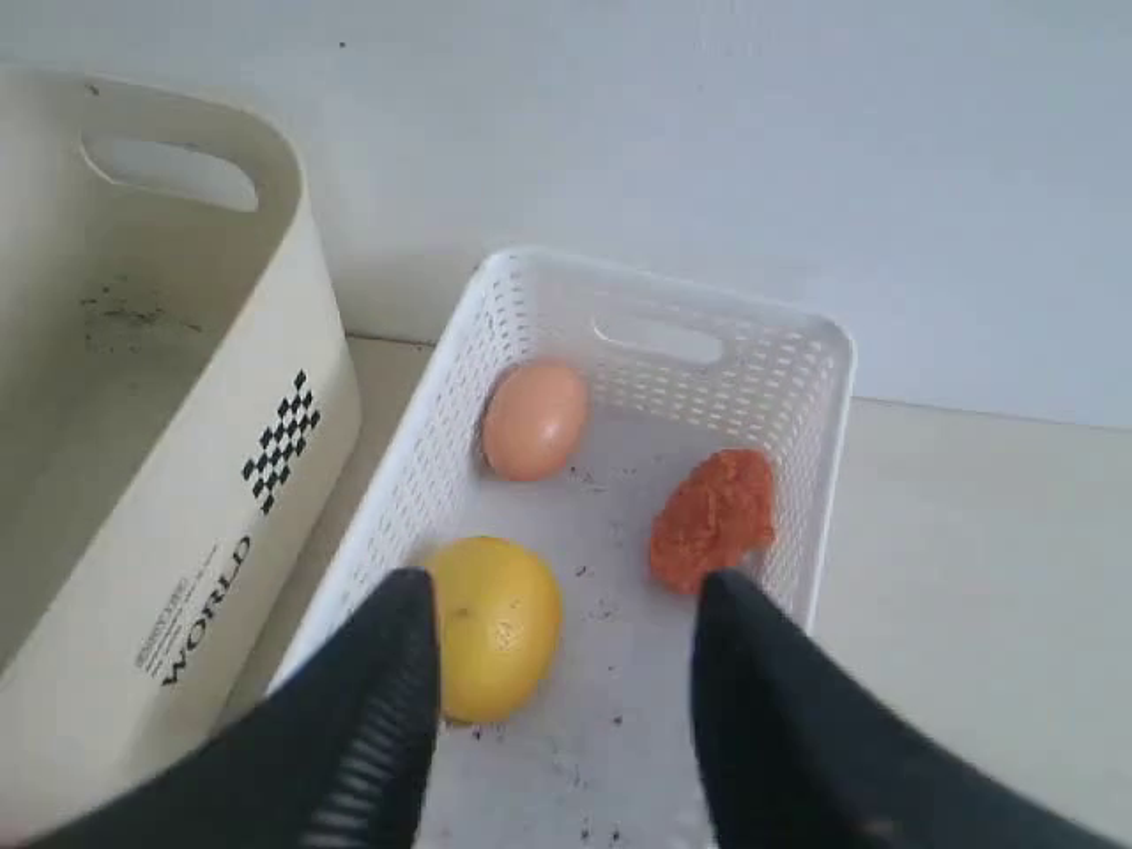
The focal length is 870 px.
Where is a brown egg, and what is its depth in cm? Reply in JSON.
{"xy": [536, 416], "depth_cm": 36.3}
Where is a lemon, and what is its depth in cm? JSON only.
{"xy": [497, 591], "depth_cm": 30.2}
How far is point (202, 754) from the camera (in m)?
0.07
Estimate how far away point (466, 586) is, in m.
0.31
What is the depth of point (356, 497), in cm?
38.1
